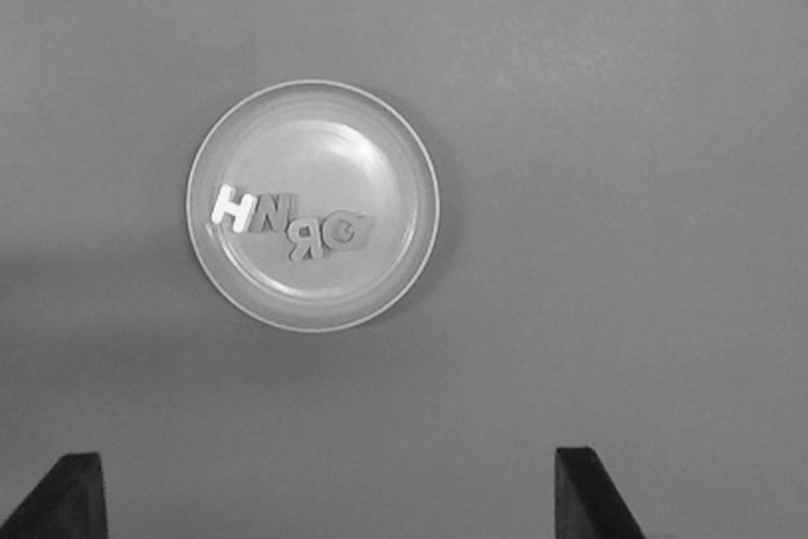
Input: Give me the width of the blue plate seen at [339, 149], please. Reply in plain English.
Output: In reality, the blue plate seen at [339, 149] is 19.9 cm wide.
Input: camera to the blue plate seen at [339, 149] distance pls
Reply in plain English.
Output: From the look of it, the blue plate seen at [339, 149] is 61.4 cm from the camera.
